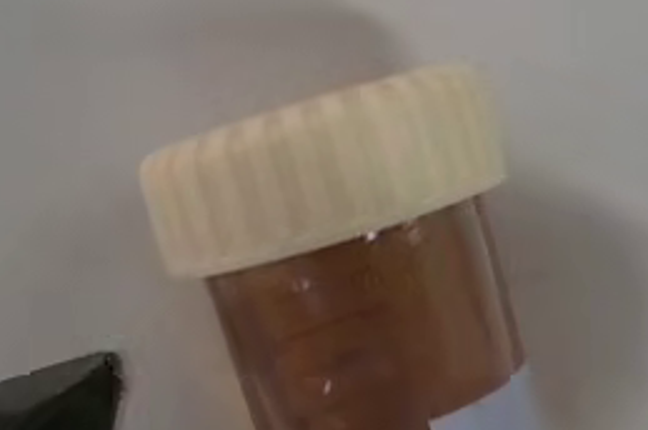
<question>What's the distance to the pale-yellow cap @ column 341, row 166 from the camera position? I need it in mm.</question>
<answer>94 mm.</answer>
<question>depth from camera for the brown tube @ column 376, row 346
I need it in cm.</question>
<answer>10 cm.</answer>
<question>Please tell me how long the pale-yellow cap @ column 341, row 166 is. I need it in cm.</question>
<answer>4 cm.</answer>
